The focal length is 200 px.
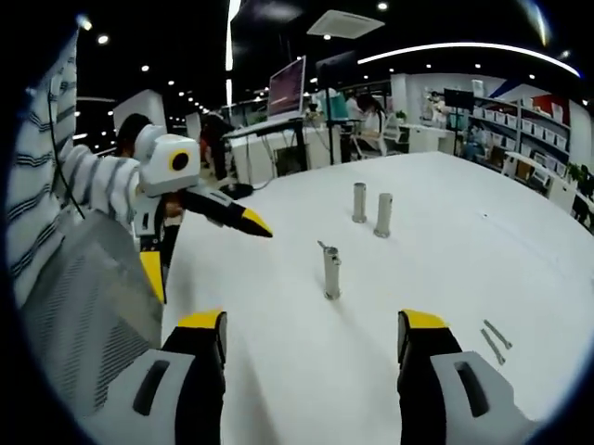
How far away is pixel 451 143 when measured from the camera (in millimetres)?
2684

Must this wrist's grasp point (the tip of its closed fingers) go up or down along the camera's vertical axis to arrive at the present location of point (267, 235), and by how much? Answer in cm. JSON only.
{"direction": "up", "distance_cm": 5.1}

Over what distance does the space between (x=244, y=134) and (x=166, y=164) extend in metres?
0.45

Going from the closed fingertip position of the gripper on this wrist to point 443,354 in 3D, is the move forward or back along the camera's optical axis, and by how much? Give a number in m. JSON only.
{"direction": "back", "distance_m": 0.051}

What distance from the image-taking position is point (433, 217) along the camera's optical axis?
0.31 metres

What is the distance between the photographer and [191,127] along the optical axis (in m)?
4.29

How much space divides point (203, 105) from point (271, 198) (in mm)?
5693

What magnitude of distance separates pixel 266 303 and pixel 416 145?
352.6 centimetres

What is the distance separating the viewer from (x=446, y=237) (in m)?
0.26

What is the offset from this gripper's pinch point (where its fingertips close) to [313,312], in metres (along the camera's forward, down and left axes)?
(0.061, 0.026, -0.003)

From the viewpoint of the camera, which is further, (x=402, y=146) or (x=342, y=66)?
(x=402, y=146)

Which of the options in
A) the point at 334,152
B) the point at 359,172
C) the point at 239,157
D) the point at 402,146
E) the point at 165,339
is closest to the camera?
the point at 165,339

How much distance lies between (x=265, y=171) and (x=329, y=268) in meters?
1.88

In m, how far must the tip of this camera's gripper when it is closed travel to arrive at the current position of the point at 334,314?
0.07

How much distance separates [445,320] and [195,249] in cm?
37.5

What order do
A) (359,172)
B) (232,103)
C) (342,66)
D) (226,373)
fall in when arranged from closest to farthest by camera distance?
(226,373), (359,172), (342,66), (232,103)

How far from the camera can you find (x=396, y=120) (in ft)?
9.68

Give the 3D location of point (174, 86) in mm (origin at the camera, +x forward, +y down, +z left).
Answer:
(3302, -3727, 3525)

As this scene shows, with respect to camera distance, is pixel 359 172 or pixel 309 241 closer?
pixel 309 241

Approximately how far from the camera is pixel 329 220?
1.112 ft

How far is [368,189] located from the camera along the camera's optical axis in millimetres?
440

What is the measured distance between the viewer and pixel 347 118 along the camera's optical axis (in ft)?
5.48

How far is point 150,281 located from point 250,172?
6.322 ft

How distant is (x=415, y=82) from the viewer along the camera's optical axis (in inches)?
144.69

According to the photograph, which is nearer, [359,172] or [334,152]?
[359,172]

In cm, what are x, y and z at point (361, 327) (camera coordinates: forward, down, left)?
(16.4, 9.6, -5.2)

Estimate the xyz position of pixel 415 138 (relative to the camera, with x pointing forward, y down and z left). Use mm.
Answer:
(2737, -1499, -1848)
